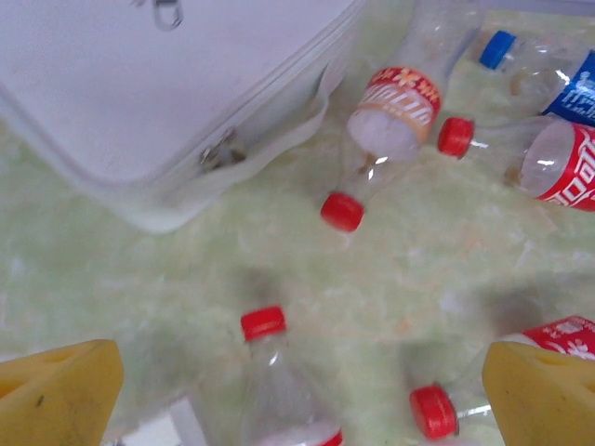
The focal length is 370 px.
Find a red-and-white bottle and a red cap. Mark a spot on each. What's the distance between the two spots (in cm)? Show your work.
Red-and-white bottle: pixel (542, 153), depth ≈ 27.0 cm
Red cap: pixel (432, 409), depth ≈ 22.2 cm
Offset in the image plane ≈ 19.4 cm
Depth offset = 27.0 - 22.2 = 4.8 cm
Total distance = √(offset in the image plane² + depth offset²) = √(19.4² + 4.8²) = 20.0 cm
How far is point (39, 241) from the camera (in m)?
0.293
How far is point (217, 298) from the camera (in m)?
0.283
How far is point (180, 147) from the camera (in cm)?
22.0
